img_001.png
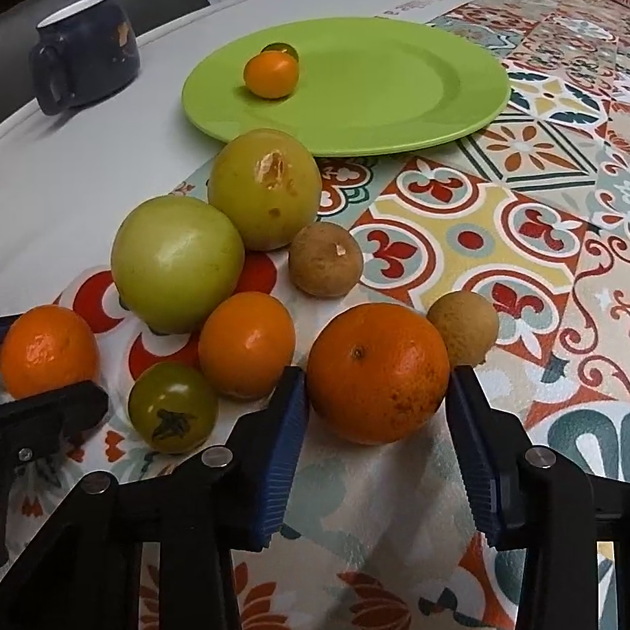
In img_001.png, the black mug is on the left.
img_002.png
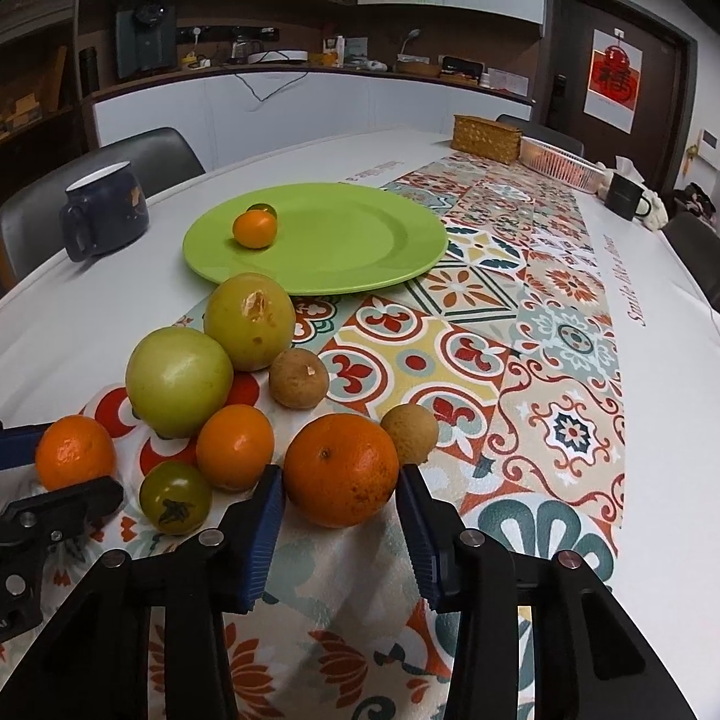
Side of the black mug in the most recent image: left.
